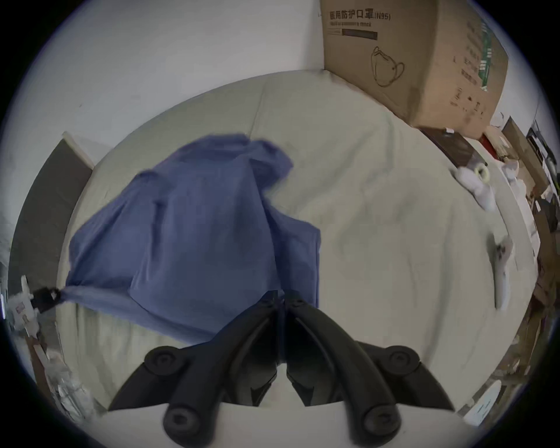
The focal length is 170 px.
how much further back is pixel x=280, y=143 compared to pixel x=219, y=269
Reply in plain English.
That's about 3.1 inches.

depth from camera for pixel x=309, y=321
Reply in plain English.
Depth: 2.7 inches.

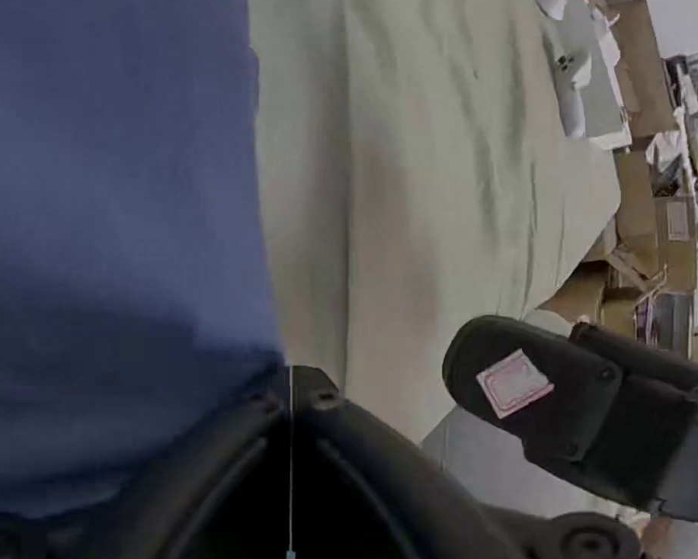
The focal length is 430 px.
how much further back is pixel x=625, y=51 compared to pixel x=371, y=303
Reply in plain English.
That's about 40.0 inches.

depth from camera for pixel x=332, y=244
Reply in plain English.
Depth: 5.8 inches.

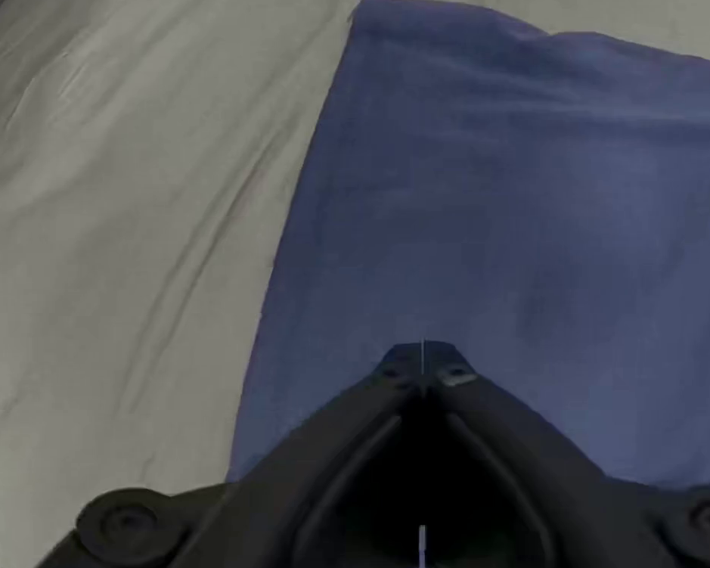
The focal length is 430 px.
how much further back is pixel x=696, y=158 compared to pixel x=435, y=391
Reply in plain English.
That's about 4.0 inches.

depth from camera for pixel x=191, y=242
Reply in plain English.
Depth: 8.4 inches.

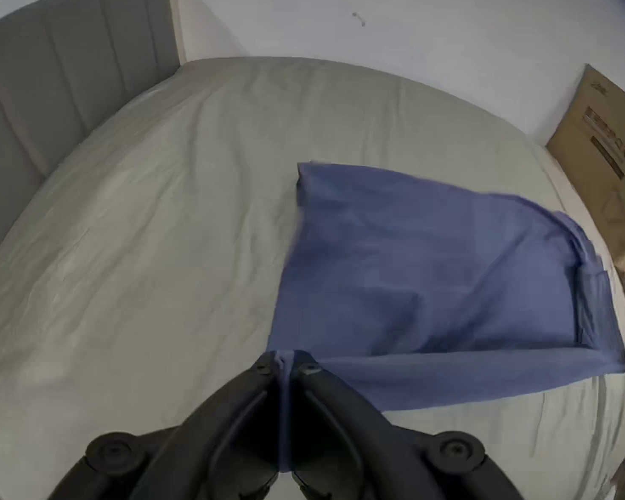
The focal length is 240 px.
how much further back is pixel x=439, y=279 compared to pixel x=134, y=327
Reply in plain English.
That's about 2.0 inches.

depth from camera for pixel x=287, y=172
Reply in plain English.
Depth: 10.6 inches.

